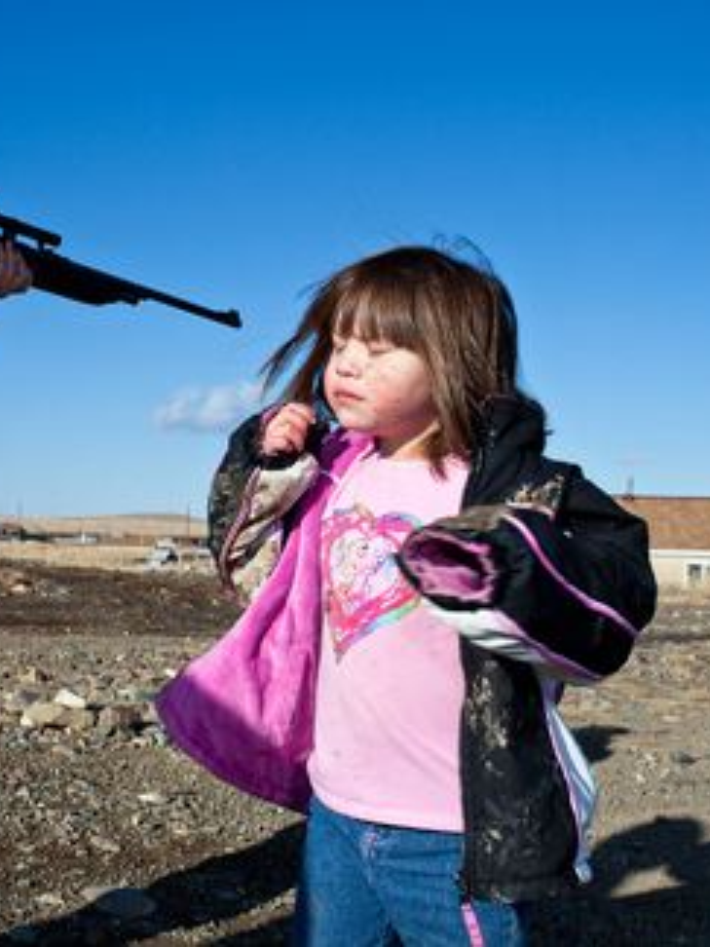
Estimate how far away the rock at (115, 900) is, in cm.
392.2
